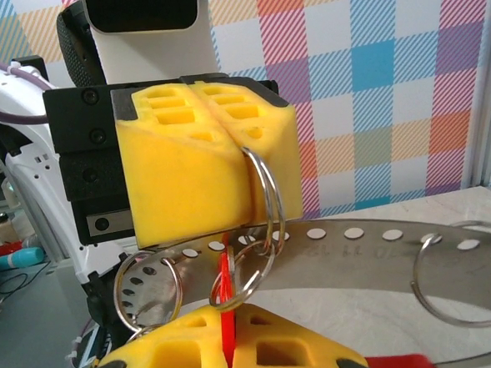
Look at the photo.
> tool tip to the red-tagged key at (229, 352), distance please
approximately 2.7 centimetres
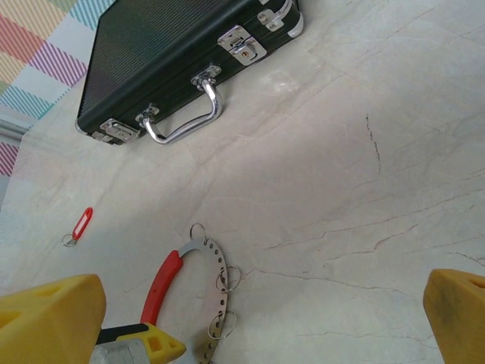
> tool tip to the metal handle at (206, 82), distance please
approximately 25.2 centimetres
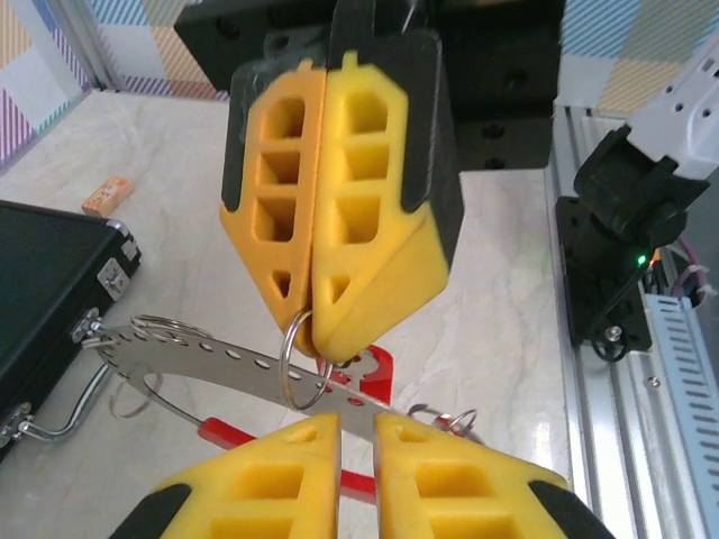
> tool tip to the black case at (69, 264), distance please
approximately 40.5 centimetres
